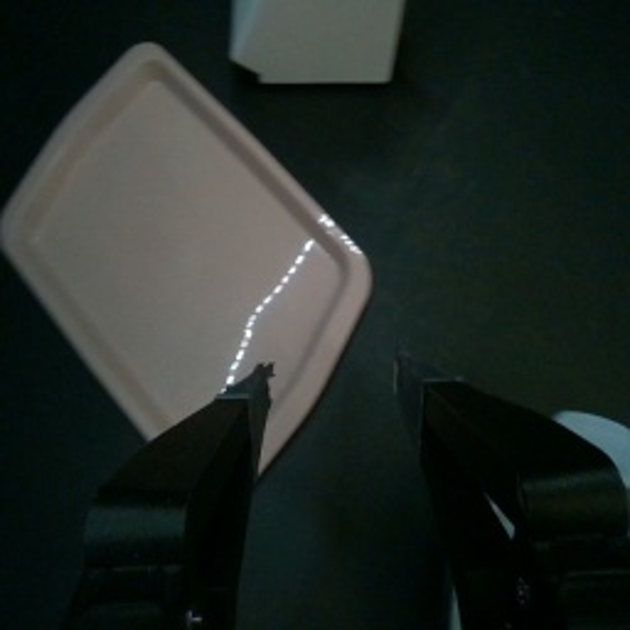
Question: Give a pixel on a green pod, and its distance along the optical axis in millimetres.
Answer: can't see any green pod

